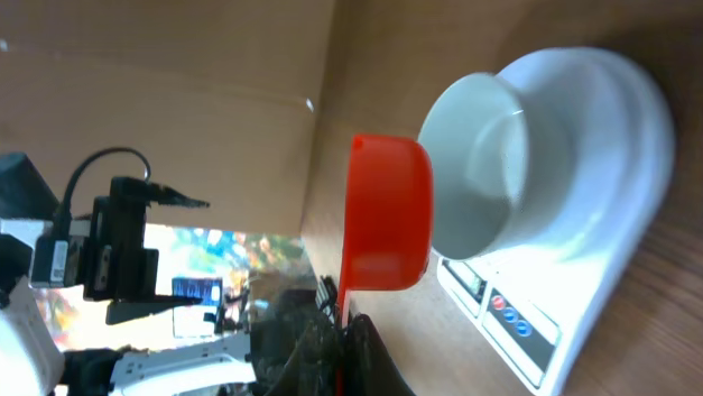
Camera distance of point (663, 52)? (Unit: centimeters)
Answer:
20.7
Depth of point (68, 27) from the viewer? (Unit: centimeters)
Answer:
83.6
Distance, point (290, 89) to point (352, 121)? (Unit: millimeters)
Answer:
338
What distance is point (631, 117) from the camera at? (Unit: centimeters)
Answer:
19.0
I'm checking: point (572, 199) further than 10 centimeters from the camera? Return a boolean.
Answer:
true
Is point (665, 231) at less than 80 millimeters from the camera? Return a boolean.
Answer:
false
